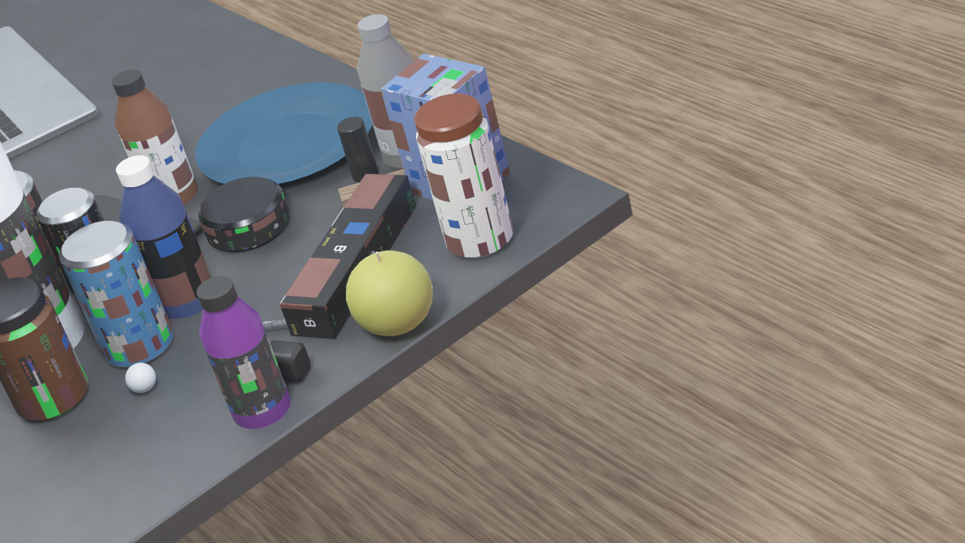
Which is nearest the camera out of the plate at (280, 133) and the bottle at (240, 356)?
the bottle

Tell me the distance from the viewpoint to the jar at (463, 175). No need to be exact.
1.4 metres

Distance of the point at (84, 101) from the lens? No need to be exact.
1.9 metres

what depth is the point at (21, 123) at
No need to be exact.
1.8 metres

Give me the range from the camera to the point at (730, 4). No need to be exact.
3.1 metres

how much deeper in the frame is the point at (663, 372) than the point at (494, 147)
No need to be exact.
0.8 metres

